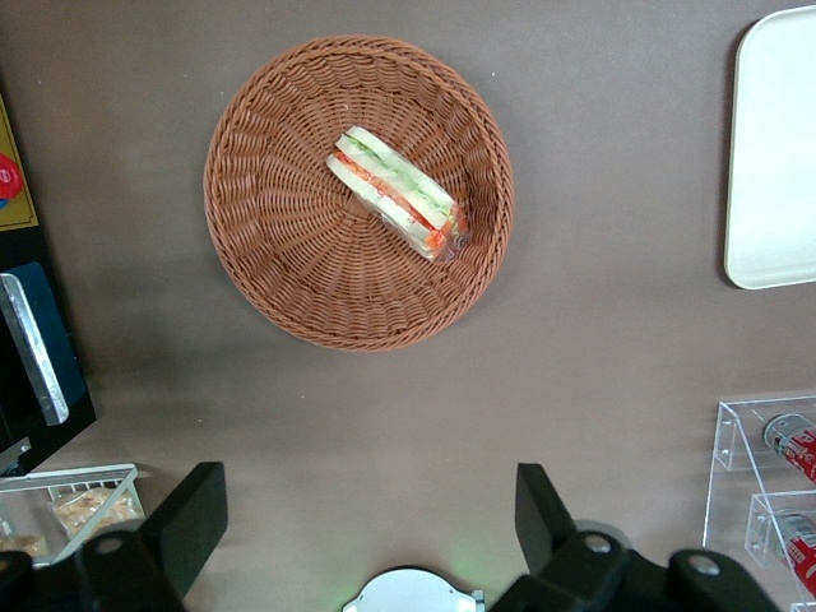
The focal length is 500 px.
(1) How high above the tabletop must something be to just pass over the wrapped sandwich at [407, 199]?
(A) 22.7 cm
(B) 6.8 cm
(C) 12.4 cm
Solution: (C)
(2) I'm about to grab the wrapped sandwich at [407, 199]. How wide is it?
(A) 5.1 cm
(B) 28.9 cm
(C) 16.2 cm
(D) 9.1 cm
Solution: (A)
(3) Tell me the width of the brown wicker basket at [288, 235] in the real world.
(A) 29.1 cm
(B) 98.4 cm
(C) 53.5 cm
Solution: (A)
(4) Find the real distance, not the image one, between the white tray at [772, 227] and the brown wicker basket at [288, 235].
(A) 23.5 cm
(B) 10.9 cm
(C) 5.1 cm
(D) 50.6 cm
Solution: (D)
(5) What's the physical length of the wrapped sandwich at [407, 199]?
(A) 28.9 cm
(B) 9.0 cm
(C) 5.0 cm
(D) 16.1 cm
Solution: (D)
